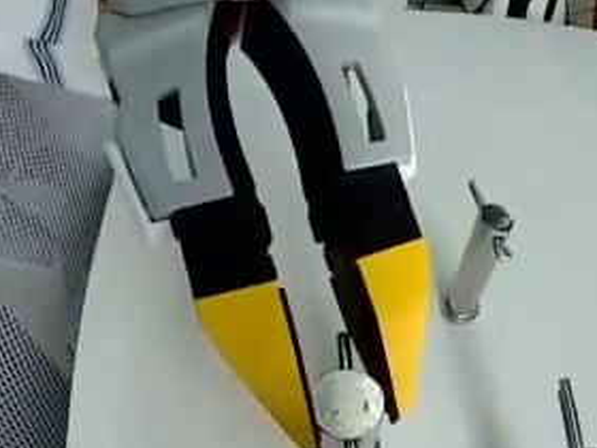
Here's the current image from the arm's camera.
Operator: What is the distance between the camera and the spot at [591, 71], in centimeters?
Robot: 34.7cm
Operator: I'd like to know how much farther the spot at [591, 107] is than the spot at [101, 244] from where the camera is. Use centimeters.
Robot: 7.0cm
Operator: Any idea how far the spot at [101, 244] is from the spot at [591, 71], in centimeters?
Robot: 42.9cm
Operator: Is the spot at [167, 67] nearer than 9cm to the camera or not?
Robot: No
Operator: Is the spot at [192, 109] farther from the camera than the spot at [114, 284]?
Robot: No
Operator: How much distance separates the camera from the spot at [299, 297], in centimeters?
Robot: 20.6cm
